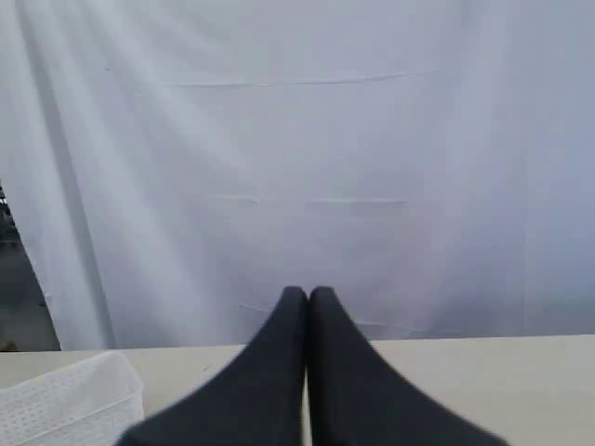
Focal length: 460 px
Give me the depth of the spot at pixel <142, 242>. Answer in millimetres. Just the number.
1008
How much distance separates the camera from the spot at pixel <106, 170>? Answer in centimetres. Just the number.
97.2
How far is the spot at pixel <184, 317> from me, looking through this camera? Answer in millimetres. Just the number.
1041
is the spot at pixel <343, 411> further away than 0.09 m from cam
no
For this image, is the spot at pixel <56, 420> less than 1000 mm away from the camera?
yes
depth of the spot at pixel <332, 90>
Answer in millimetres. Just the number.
855
